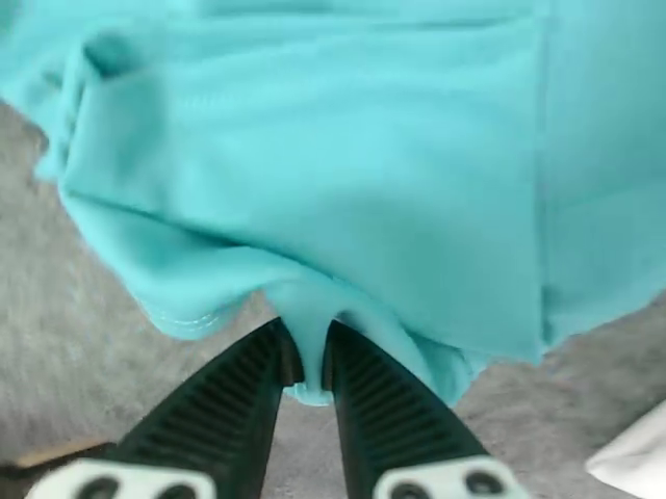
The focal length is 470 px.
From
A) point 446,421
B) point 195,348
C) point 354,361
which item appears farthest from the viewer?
point 195,348

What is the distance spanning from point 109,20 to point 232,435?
0.10m

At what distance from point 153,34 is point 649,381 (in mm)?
201

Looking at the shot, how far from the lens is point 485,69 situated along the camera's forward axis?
0.12 m

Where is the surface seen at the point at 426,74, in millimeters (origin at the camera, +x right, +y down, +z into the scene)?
(25, -44, 121)

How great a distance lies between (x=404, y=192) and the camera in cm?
13.1

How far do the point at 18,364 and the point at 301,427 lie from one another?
116 millimetres

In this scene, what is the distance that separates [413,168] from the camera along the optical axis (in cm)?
12.9

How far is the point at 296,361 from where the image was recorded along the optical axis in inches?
4.63

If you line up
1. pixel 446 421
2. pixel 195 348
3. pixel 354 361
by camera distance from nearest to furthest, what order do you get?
pixel 446 421, pixel 354 361, pixel 195 348

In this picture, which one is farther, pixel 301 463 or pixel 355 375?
pixel 301 463

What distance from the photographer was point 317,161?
0.419ft

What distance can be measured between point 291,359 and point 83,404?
0.13m

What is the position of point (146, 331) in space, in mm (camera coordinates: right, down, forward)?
(-68, 32, 176)

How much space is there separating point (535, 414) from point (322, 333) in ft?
0.36

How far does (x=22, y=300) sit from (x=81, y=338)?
0.080 ft

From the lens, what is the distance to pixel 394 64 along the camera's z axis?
4.76 inches

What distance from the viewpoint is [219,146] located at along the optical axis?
128mm

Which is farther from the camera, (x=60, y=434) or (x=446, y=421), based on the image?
(x=60, y=434)

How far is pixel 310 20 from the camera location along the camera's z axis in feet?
0.39

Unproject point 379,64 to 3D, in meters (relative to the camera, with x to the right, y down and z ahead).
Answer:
(0.013, -0.046, 0.121)

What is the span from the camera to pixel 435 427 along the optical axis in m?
0.09

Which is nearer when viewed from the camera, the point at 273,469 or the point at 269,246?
the point at 269,246
